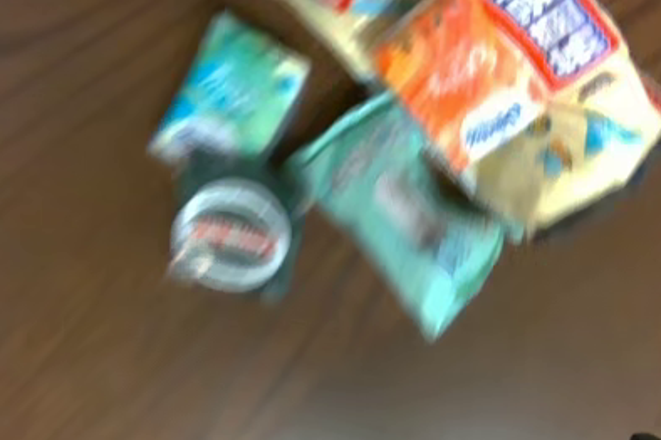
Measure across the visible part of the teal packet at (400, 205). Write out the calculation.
Physical size ≈ 11.6 cm
Edge pixels: (334, 124), (473, 294)
Apparent size = √((473 − 334)² + (294 − 124)²) = 220 px
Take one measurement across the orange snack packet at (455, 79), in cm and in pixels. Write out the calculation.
Physical size ≈ 5.6 cm
Edge pixels: (411, 113), (510, 38)
Apparent size = √((510 − 411)² + (113 − 38)²) = 124 px
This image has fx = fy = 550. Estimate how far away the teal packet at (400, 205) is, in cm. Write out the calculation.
Distance = focal length × physical size / apparent size = 550 × 11.6 / 220 = 29.0 cm
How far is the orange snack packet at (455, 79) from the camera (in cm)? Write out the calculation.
Distance = focal length × physical size / apparent size = 550 × 5.6 / 124 = 24.8 cm
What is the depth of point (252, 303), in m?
0.318
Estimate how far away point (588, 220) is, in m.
0.316
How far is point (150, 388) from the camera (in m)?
0.323
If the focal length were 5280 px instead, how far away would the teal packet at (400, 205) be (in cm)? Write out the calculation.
Distance = focal length × physical size / apparent size = 5280 × 11.6 / 220 = 278.4 cm
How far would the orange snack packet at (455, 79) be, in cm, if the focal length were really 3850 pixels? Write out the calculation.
Distance = focal length × physical size / apparent size = 3850 × 5.6 / 124 = 173.9 cm
